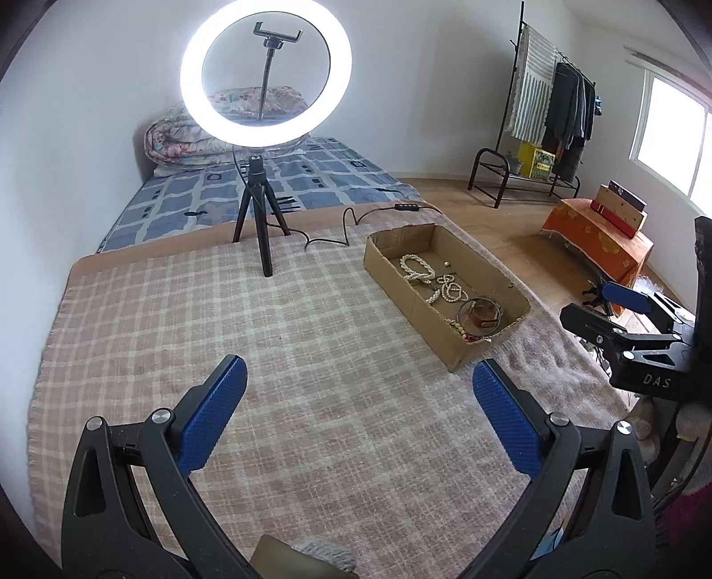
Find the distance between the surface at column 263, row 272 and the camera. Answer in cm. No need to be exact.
From the viewpoint of this photo, the surface at column 263, row 272 is 46cm away.

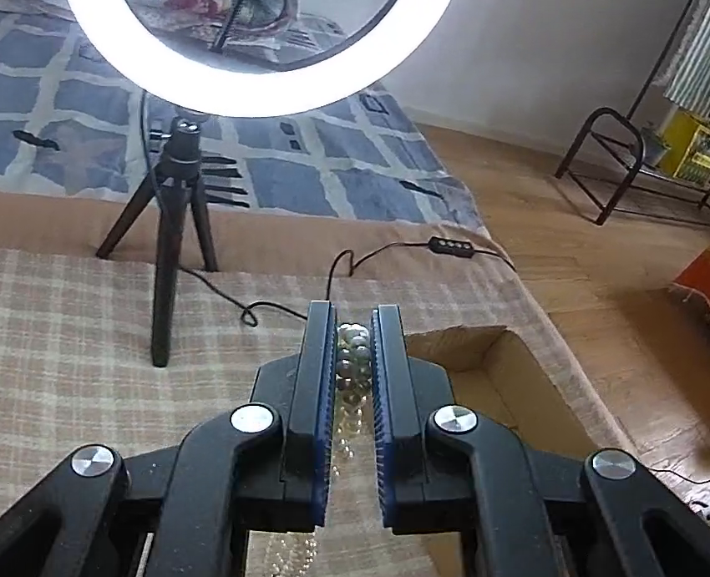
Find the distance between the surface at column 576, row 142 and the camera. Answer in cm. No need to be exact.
From the viewpoint of this photo, the surface at column 576, row 142 is 191cm away.

